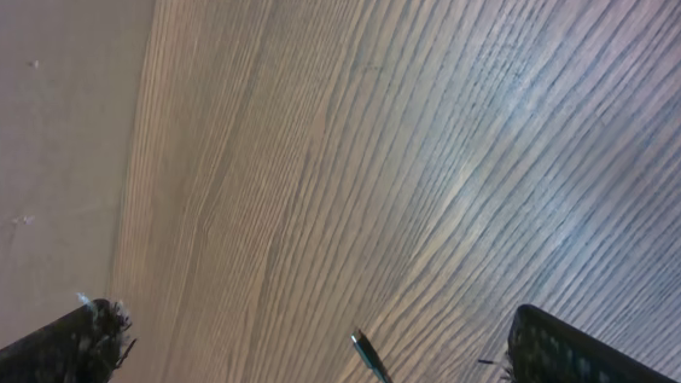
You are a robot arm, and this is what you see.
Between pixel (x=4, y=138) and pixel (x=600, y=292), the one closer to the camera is pixel (x=600, y=292).
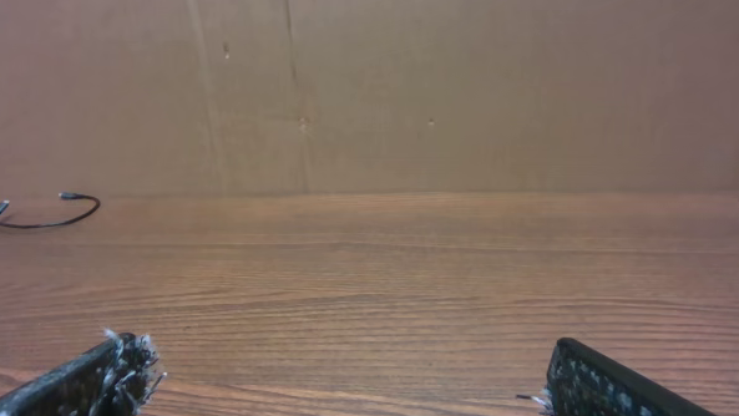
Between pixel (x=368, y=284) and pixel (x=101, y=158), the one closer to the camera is pixel (x=368, y=284).
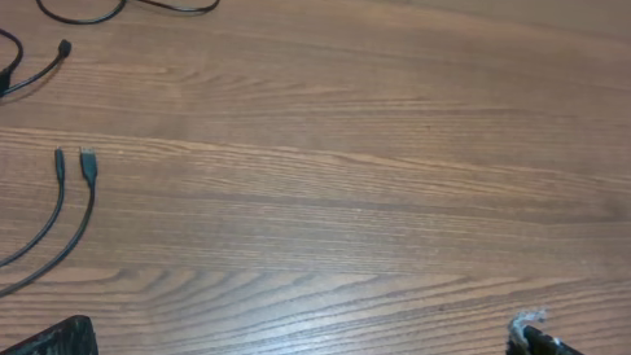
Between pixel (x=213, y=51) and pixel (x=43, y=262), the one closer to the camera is pixel (x=43, y=262).
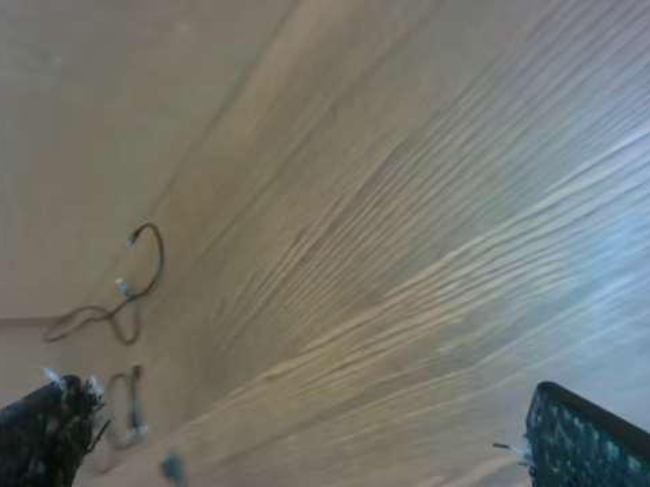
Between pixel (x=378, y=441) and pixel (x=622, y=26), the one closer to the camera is pixel (x=622, y=26).
